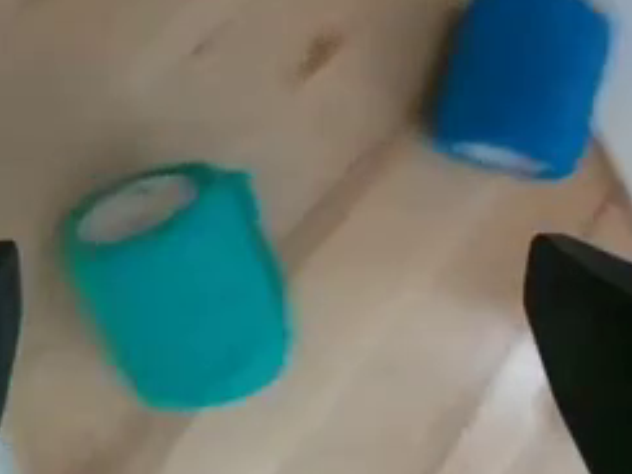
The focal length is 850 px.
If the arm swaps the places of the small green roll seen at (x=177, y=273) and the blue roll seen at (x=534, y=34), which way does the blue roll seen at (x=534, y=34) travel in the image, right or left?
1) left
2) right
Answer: 1
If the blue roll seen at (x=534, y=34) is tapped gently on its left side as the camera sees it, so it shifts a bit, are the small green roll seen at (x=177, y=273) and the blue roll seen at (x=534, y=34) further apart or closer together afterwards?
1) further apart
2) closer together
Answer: 1
